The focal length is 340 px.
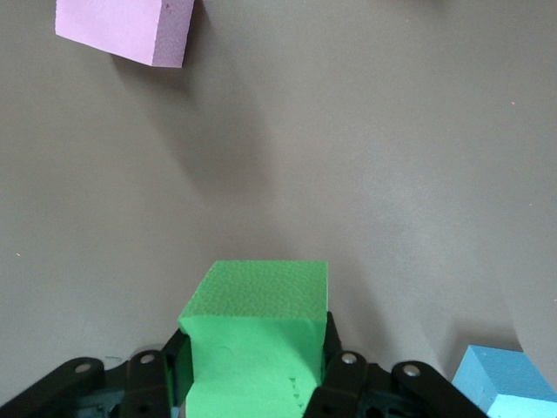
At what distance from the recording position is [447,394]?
95 millimetres

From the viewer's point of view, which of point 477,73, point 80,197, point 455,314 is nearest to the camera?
point 477,73

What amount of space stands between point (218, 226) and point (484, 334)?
293 millimetres

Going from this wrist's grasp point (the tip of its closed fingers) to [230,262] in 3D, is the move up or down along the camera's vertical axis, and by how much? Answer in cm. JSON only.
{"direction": "up", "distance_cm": 3.6}

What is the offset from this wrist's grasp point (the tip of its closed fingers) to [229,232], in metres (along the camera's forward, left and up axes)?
(0.156, 0.039, 0.044)

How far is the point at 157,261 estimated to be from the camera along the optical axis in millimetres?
339

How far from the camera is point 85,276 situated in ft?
1.155

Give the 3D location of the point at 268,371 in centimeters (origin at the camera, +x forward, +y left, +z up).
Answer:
(13.0, 0.5, -6.1)

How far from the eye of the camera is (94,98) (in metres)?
0.281

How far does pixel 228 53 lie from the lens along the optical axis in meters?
0.261

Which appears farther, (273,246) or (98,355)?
(98,355)

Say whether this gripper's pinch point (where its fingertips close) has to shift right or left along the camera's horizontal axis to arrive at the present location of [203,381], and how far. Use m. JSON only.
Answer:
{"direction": "left", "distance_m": 0.021}

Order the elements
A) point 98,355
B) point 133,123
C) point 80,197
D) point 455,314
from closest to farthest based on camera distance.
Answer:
point 133,123 → point 80,197 → point 455,314 → point 98,355

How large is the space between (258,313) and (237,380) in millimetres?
30

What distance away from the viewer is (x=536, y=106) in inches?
10.26

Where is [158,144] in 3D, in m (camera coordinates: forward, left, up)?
(0.292, 0.106, 0.059)

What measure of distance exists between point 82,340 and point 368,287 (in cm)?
33.0

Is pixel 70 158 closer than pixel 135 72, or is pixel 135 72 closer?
pixel 135 72

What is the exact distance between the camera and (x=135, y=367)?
110 mm

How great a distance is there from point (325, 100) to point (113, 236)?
0.238 metres

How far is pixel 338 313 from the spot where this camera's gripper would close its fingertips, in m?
0.201

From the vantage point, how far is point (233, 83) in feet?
0.882

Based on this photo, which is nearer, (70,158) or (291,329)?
(291,329)

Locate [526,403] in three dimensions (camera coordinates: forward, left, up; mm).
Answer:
(300, -220, -171)

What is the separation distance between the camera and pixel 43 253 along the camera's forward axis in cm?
34.5

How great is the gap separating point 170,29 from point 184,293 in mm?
246

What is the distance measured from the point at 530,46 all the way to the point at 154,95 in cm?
29.0
